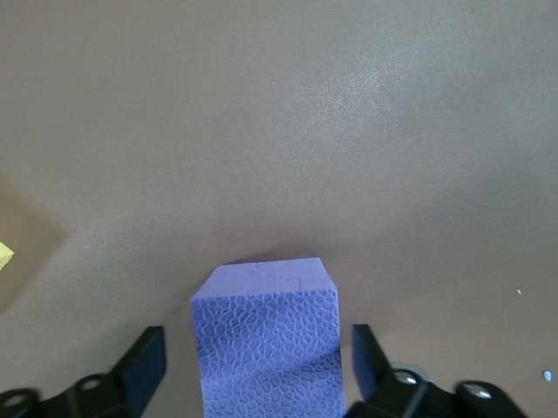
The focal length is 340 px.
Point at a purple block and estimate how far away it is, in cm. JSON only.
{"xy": [266, 317], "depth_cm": 13.6}
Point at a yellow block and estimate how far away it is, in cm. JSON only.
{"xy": [6, 252], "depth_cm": 19.0}
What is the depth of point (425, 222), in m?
0.195
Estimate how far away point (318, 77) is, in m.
0.188
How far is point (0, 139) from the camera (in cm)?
18.8
